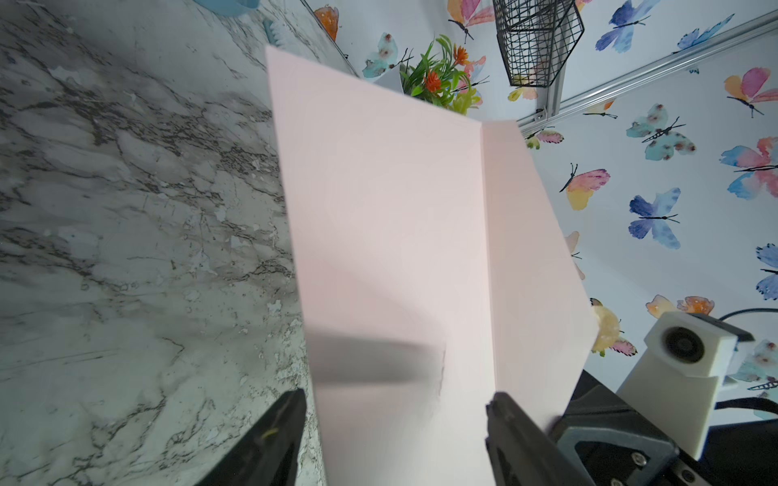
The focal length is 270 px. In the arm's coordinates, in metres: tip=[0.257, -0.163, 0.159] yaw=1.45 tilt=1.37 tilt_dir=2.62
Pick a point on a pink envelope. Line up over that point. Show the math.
Pink envelope: at (447, 312)
Going straight down, the gripper lands at: (156, 427)
Error right in the image: about 0.010 m
Error up in the image: about 0.030 m
Image right, in the arm's axes = (cos(yaw), sin(yaw)) = (cos(1.45), sin(1.45)) = (0.121, 0.993)
Image up, in the arm's axes = (-sin(yaw), cos(yaw)) = (-0.993, 0.121)
Move = error right * image right + error up * image up = 0.010 * (0.121, 0.993) + 0.030 * (-0.993, 0.121) = (-0.029, 0.014) m
Goal = tip + move = (0.257, -0.163) + (-0.029, 0.014) = (0.228, -0.149) m
Length of the move = sqrt((-0.029)^2 + 0.014^2) = 0.032 m
Lined up already (within 0.02 m)? 0.032 >= 0.02, so no
